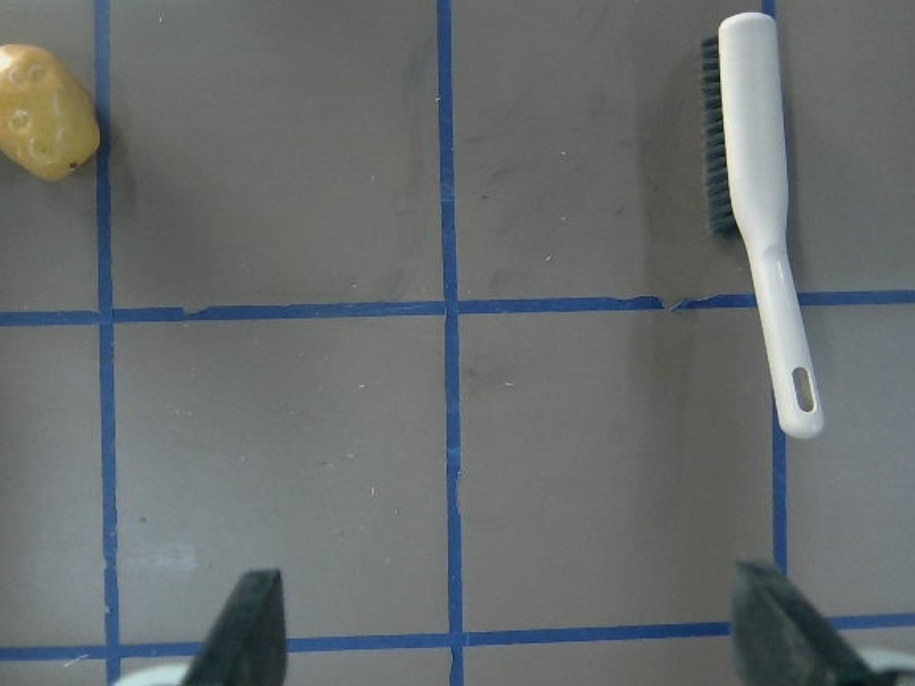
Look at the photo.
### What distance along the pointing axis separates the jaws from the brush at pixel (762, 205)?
324 mm

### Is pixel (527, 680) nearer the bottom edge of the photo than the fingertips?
Yes

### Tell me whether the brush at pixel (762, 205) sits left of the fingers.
No

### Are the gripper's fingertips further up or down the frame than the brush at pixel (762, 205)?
Down

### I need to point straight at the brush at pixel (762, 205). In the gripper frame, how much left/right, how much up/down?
Right 187 mm, then up 97 mm

